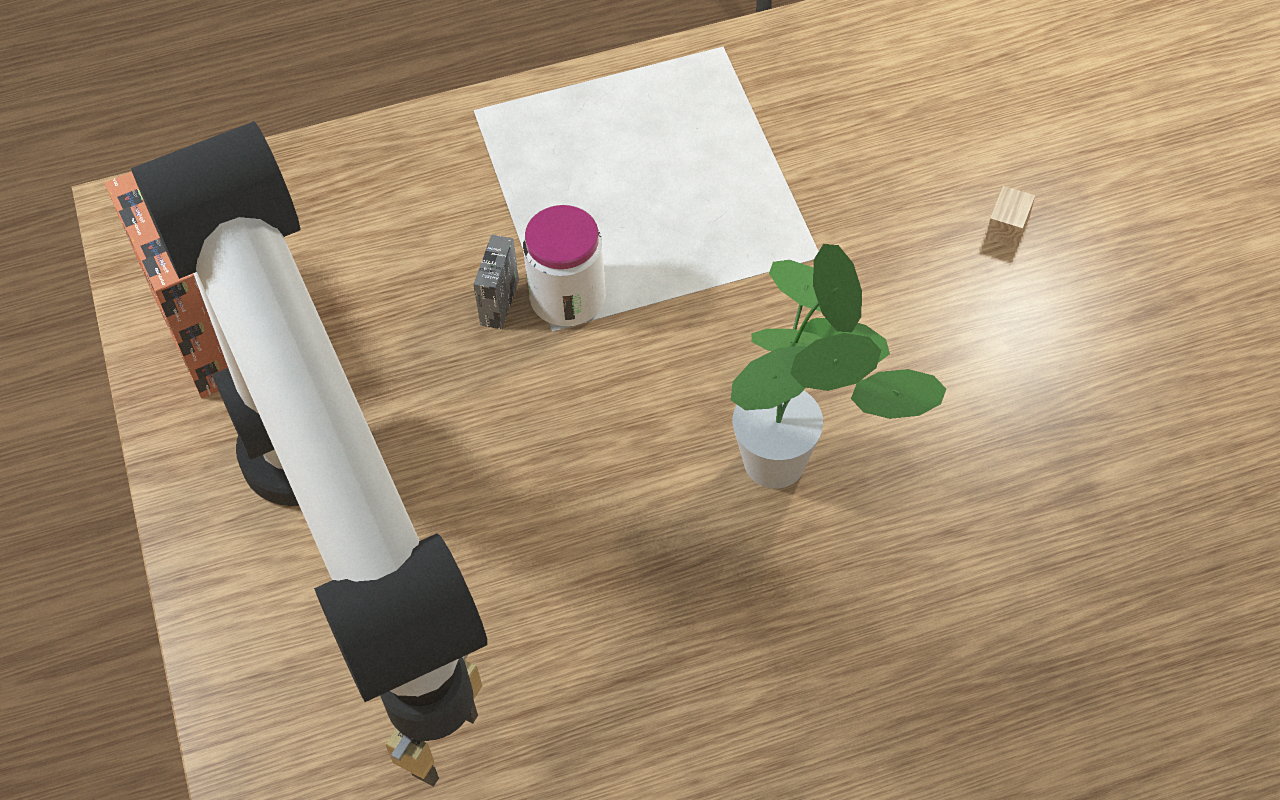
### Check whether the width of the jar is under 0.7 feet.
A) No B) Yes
B)

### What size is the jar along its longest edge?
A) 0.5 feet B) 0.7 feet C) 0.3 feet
A)

